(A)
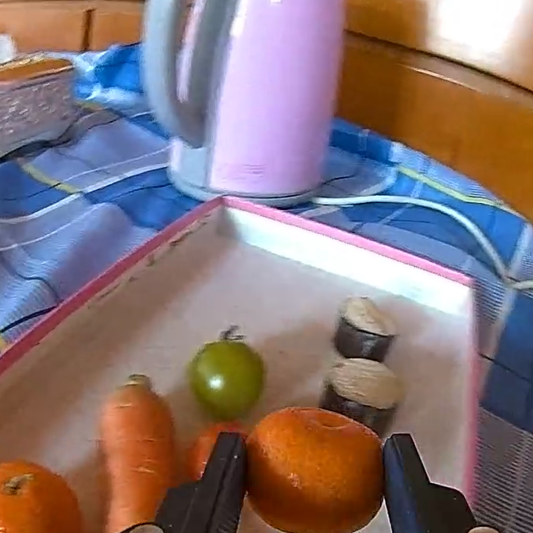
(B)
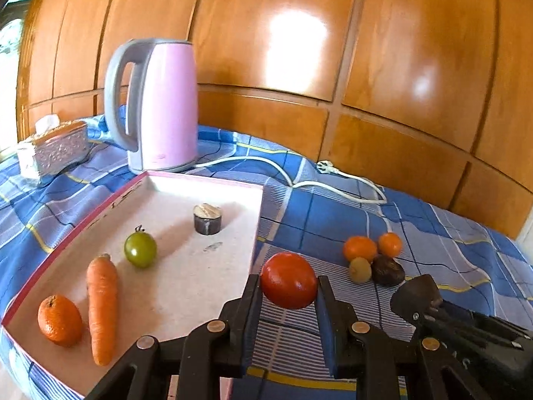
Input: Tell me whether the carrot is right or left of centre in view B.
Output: left
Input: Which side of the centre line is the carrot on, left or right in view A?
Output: left
